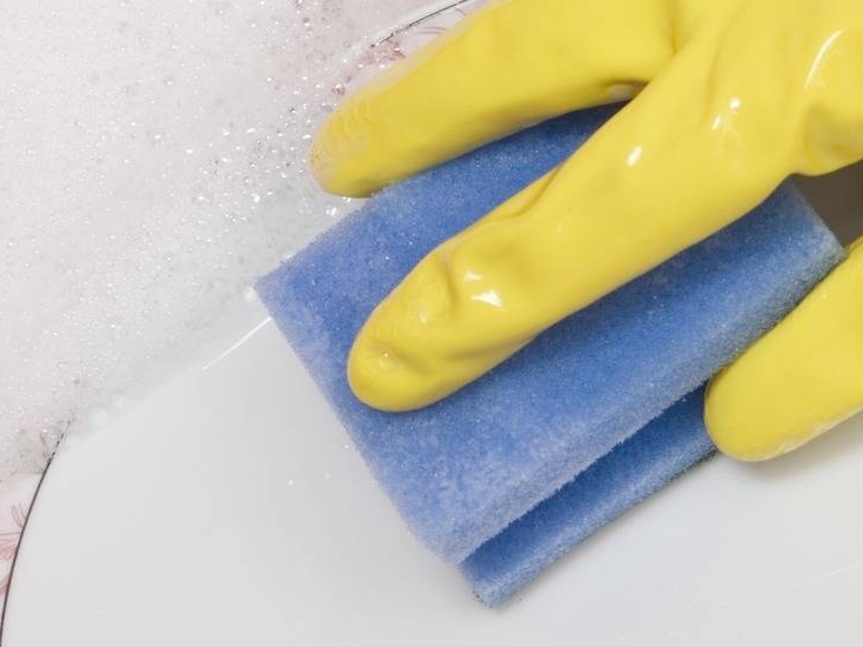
the blue sponge at (x=560, y=381) depth estimate - 15.8 in
the blue sponge at (x=560, y=381) width across - 2.9 in
